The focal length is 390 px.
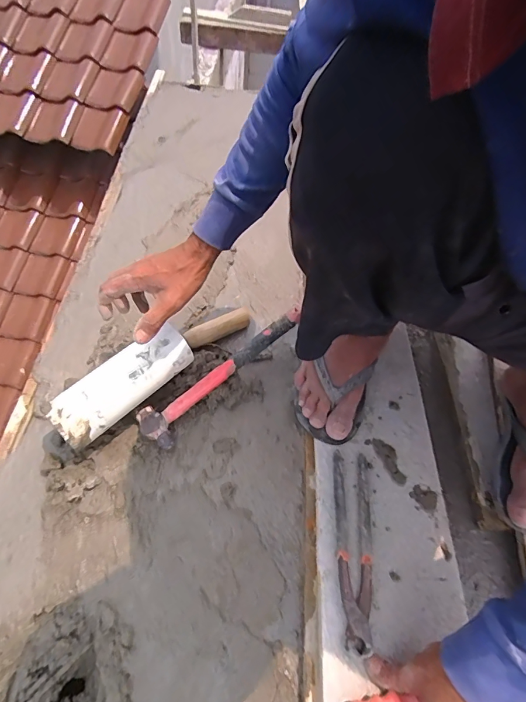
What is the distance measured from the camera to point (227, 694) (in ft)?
1.375

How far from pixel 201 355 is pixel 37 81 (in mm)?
2325

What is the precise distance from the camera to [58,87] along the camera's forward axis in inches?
80.21

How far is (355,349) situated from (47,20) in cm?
269.0

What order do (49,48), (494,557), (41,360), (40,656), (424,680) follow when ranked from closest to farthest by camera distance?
(424,680), (40,656), (494,557), (41,360), (49,48)

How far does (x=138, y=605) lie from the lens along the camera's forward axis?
45.9 cm

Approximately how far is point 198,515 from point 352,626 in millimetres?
225

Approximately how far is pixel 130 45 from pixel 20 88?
63.5 centimetres

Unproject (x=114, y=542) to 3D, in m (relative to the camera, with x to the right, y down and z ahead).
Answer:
(-0.188, 0.242, 0.492)

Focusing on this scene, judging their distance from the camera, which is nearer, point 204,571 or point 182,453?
point 204,571

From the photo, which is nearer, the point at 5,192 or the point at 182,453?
the point at 182,453

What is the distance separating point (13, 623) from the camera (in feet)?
1.443

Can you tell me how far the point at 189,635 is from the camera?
0.451 meters

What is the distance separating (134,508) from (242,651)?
214 mm

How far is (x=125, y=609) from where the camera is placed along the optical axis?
17.90 inches

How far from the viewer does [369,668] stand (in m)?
0.403

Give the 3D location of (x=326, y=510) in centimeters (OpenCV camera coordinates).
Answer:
(8.2, 20.3, 49.7)

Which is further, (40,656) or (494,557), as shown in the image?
(494,557)

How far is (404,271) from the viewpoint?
0.250 metres

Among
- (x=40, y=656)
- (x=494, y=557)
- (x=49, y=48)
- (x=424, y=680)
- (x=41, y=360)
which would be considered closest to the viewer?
(x=424, y=680)

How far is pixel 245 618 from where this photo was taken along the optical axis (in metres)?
0.464

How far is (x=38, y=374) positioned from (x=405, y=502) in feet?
1.882

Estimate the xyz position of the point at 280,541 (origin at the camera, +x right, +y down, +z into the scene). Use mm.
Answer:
(23, 250, 511)
